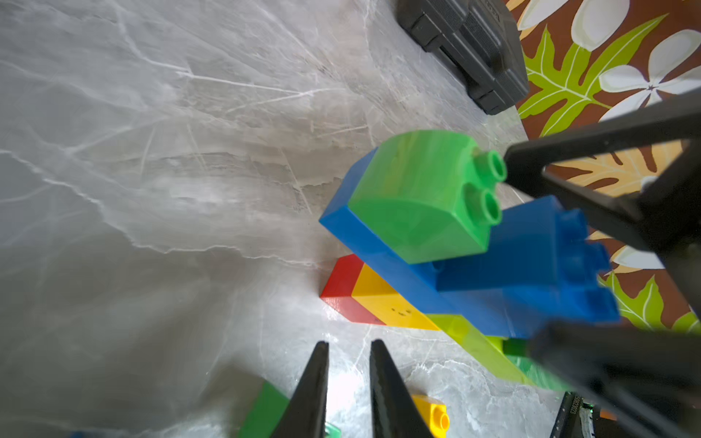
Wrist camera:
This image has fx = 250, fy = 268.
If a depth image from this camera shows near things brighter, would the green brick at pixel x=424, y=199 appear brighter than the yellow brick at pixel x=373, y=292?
yes
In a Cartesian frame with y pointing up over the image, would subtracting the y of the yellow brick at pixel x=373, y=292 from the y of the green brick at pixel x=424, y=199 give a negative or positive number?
positive
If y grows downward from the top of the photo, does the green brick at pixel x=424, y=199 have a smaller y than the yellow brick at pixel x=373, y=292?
yes
